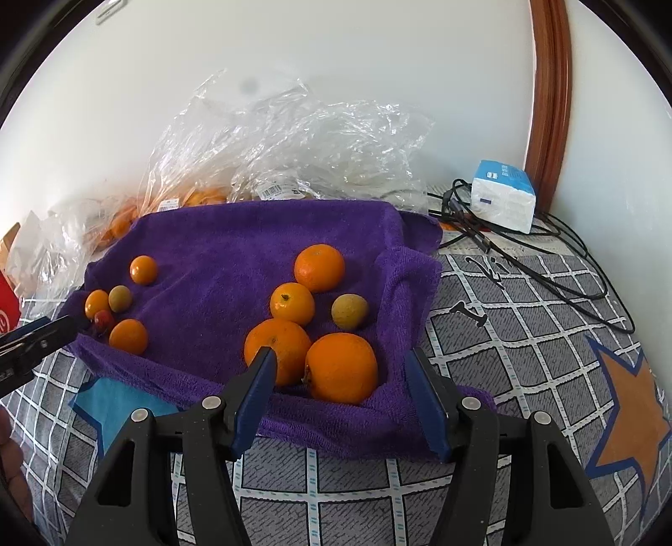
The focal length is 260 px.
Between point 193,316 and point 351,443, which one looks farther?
point 193,316

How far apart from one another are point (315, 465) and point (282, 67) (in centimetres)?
45.7

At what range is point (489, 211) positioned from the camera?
284 mm

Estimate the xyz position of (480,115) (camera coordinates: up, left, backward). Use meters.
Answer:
(0.292, -0.239, -0.325)

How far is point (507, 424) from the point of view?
0.064 metres

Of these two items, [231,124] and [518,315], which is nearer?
[518,315]

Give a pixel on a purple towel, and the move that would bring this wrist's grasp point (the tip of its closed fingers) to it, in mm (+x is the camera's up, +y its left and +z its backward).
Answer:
[235, 252], offset (71, 109, -121)

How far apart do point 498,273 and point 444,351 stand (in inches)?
4.54

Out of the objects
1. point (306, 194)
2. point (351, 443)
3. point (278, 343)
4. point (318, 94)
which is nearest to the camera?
point (351, 443)

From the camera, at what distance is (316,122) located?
11.18 inches

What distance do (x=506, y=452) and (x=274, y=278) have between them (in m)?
0.203

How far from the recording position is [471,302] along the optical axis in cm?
18.4

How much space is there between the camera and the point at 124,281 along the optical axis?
0.726 ft

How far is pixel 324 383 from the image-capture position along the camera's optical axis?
0.117 m

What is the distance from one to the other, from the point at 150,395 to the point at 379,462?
0.161 meters

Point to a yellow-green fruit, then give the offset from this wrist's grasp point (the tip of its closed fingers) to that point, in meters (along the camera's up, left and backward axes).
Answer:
(350, 311), offset (0.020, -0.005, -0.037)

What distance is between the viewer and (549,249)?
25.6cm

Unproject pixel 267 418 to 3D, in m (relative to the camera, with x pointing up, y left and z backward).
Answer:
(-0.064, 0.036, -0.110)

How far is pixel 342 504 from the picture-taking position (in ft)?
0.315

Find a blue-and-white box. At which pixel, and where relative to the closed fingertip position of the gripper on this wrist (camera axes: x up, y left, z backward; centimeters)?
[504,198], offset (14.6, -20.2, -13.2)
